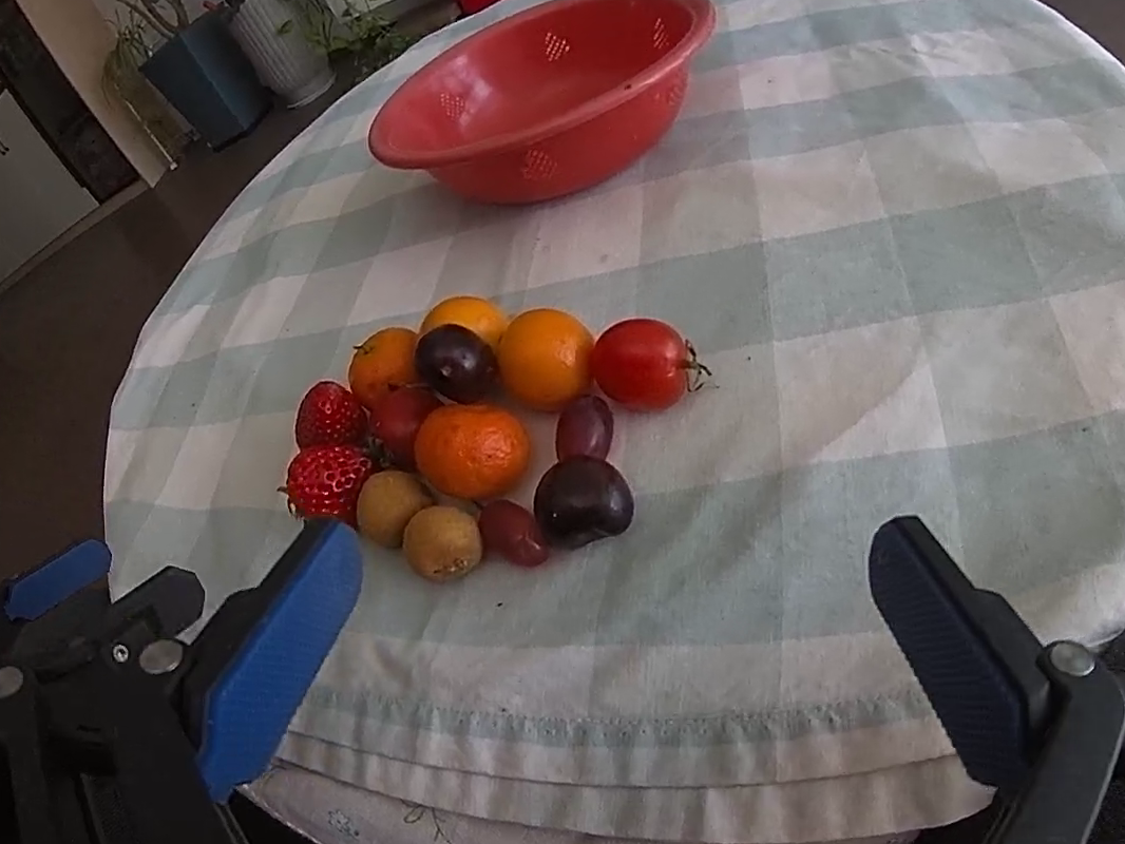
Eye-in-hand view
What would you say the width of the tomato @ x=641, y=363 is in meters?
=> 0.032 m.
How do the tomato @ x=641, y=363 and the red bowl @ x=570, y=120 compare, which is closer to the camera?
=> The tomato.
What's the camera's distance to the small yellow-brown fruit @ x=441, y=539 in meters?
=> 0.196 m.
